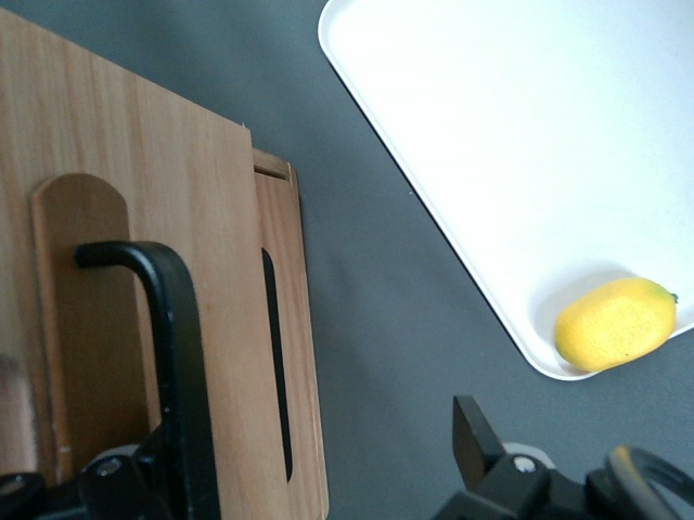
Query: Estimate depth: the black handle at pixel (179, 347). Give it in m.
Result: 0.114
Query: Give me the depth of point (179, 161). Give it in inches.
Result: 7.1
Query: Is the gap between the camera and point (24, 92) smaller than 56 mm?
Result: No.
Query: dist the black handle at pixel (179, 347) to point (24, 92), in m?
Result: 0.091
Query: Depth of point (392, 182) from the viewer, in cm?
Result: 37.1
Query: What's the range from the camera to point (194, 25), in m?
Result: 0.429
